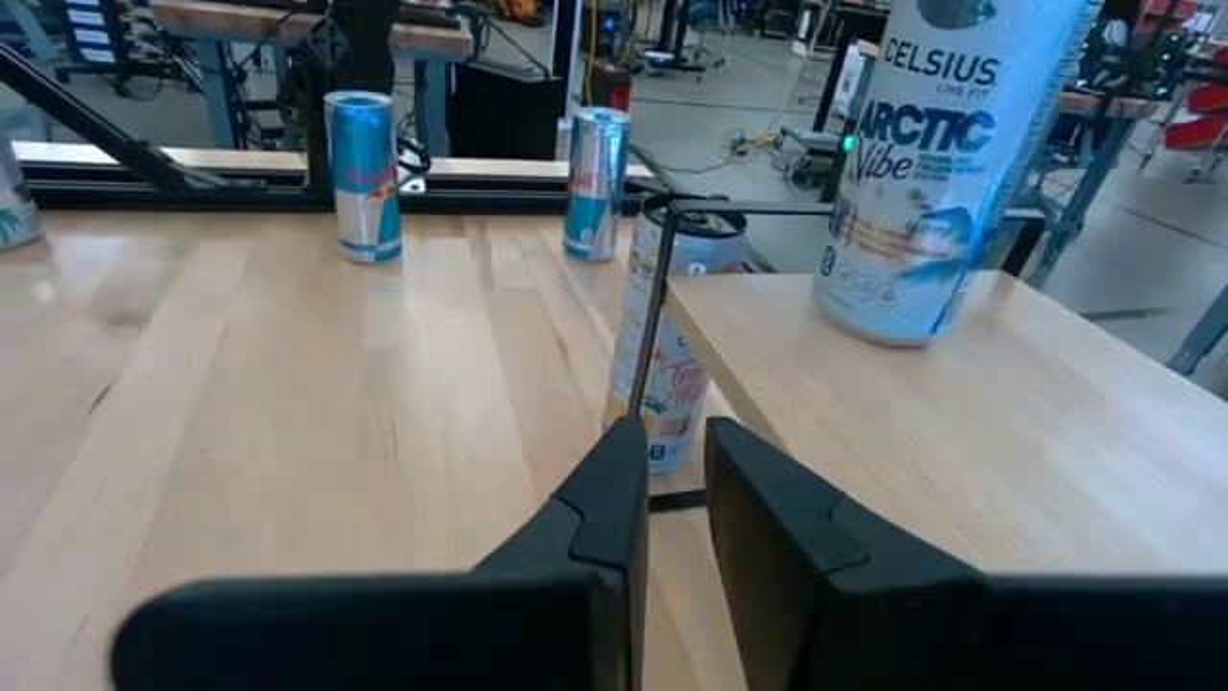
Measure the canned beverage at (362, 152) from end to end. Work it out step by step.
Actual size ≈ 13.6 cm
Edge pixels: (357, 91), (372, 261)
Size in pixels = √((372 − 357)² + (261 − 91)²) = 171 px
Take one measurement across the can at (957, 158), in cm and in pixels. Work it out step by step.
Actual size ≈ 5.7 cm
Edge pixels: (862, 118), (1019, 184)
Size in pixels = √((1019 − 862)² + (184 − 118)²) = 170 px
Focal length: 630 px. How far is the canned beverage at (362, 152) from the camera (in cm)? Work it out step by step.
Depth = focal length × actual size ÷ size in pixels = 630 × 13.6 ÷ 171 = 50.1 cm
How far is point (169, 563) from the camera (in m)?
0.280
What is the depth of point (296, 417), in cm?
37.0
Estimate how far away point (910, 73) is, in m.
0.195
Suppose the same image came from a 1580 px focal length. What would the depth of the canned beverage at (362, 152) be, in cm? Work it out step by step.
Depth = focal length × actual size ÷ size in pixels = 1580 × 13.6 ÷ 171 = 125.7 cm
